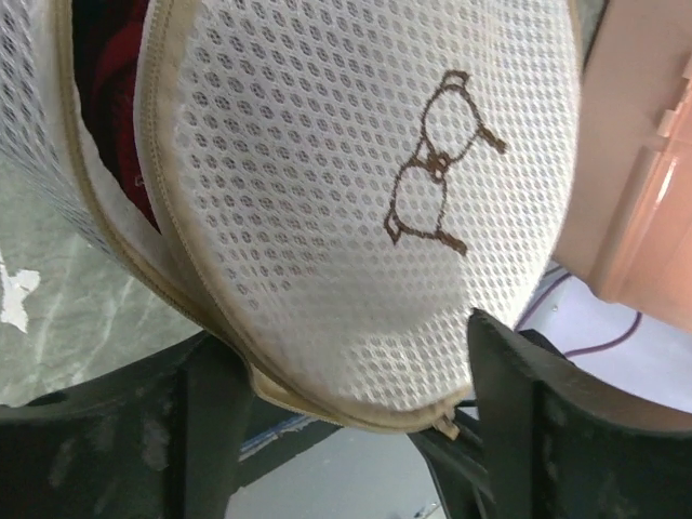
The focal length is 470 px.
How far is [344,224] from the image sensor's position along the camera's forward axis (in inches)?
5.03

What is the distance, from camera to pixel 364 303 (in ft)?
0.439

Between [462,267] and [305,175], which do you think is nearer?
[305,175]

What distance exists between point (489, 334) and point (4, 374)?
23.7 cm

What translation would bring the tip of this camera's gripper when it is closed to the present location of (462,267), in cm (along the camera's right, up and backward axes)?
(3.2, 1.6, 0.0)

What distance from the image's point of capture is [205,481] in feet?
0.335

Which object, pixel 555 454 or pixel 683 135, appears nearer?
pixel 555 454

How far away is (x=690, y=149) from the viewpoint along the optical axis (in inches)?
14.18

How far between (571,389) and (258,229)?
7.5 centimetres

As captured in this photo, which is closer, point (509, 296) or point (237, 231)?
point (237, 231)

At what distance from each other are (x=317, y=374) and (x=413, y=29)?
9.9 cm

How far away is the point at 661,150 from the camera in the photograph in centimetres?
37.1

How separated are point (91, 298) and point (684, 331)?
0.479 metres

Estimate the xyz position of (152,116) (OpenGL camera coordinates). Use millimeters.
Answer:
(-38, 29, -96)

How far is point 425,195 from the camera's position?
142mm

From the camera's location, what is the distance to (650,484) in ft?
0.161

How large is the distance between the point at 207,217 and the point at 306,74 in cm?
4.2

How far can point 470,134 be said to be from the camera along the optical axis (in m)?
0.149

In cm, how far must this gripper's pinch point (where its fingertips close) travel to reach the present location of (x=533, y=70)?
10.2

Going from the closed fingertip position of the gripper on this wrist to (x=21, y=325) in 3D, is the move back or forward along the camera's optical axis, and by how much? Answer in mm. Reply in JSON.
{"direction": "forward", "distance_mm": 80}

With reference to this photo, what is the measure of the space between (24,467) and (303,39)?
9.8cm

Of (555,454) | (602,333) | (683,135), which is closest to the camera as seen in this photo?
(555,454)

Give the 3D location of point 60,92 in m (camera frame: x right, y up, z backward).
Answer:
(-0.055, 0.032, -0.093)

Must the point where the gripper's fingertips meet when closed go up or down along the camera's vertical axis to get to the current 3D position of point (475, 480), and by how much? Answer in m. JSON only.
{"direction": "down", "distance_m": 0.062}

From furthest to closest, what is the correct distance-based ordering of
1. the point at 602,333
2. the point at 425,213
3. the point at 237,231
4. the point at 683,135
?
the point at 602,333 → the point at 683,135 → the point at 425,213 → the point at 237,231

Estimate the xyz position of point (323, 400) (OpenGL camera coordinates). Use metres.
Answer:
(-0.006, -0.038, -0.126)

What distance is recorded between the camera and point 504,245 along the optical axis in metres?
0.160
